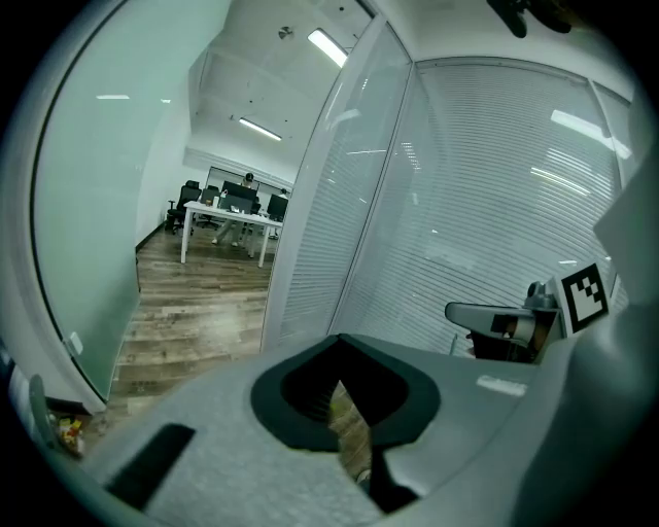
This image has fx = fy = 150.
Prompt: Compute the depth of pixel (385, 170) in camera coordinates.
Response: About 80.4 cm

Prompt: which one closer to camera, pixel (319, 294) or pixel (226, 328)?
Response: Pixel (319, 294)

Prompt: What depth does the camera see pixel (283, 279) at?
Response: About 60.2 cm

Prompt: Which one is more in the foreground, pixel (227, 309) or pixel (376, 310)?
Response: Pixel (376, 310)

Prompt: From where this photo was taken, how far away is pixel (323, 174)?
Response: About 56.8 cm

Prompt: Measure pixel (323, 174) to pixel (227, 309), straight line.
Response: About 136.7 cm

